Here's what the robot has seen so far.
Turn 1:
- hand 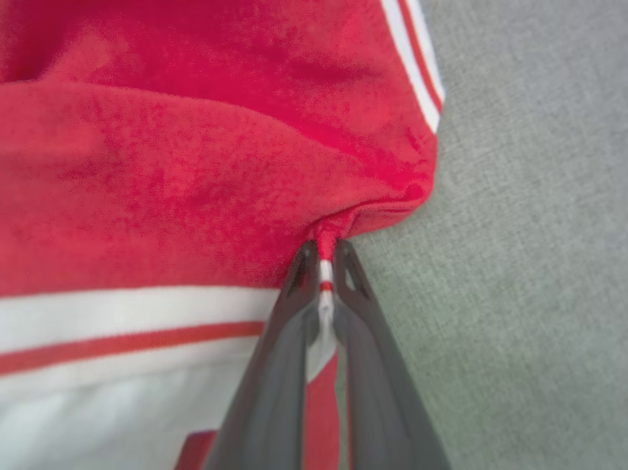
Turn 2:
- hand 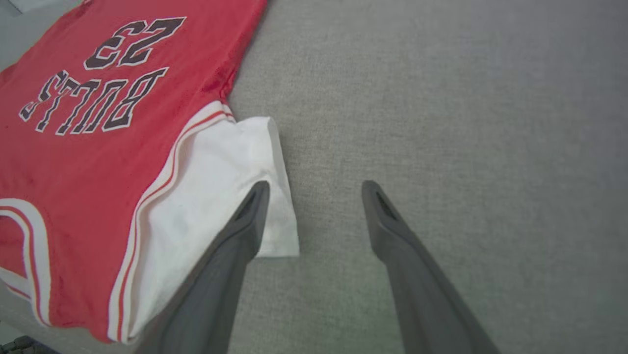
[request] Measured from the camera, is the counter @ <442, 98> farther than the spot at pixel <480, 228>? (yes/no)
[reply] Yes.
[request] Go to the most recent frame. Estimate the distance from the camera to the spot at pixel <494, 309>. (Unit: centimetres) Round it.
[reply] 11 centimeters.
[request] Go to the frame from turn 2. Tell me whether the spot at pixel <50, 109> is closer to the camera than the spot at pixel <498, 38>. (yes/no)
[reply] No.
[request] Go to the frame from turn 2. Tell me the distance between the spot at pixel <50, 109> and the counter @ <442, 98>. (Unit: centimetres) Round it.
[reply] 34 centimeters.
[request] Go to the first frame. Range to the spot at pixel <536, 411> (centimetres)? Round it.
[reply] 11 centimeters.
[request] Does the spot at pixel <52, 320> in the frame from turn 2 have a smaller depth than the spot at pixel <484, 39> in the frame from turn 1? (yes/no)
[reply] No.
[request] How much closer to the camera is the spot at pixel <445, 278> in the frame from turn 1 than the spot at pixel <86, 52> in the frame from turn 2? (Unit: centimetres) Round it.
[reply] 14 centimeters.
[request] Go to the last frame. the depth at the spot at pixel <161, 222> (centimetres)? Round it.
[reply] 14 centimeters.
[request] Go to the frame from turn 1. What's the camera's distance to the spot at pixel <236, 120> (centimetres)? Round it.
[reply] 9 centimeters.
